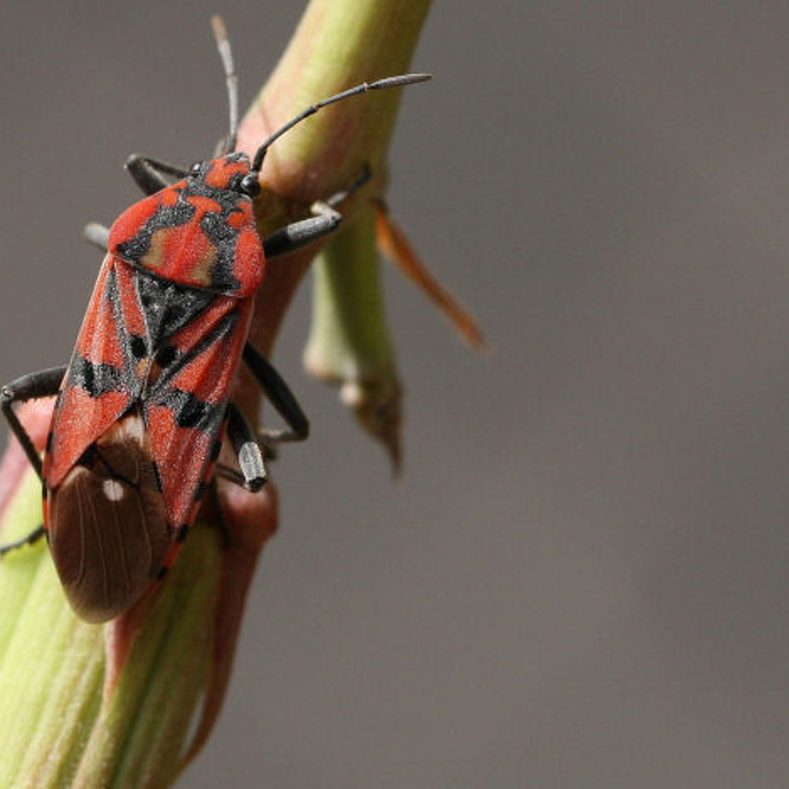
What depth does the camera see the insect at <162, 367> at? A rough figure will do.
Roughly 7 centimeters.
